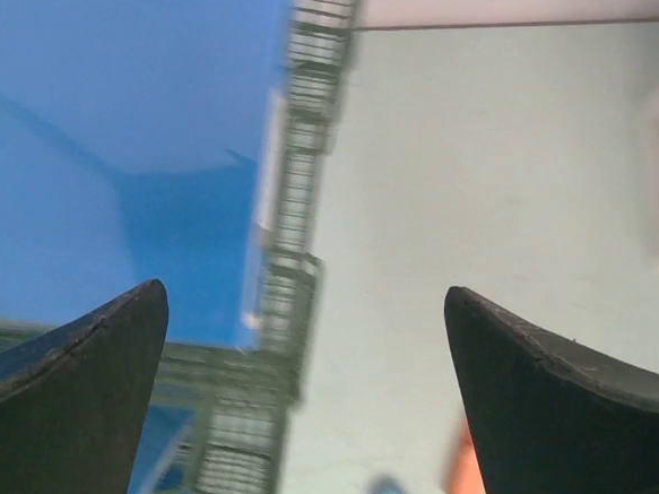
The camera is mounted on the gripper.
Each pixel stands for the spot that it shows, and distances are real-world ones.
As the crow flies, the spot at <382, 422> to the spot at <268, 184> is 289 mm.
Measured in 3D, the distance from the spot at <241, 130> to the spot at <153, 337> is 100 mm.
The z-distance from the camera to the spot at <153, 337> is 136 mm.
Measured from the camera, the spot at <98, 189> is 194 mm away.
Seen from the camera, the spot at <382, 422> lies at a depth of 420 mm.
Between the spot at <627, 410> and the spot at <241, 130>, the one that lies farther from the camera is the spot at <241, 130>.
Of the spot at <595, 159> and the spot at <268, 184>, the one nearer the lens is the spot at <268, 184>.
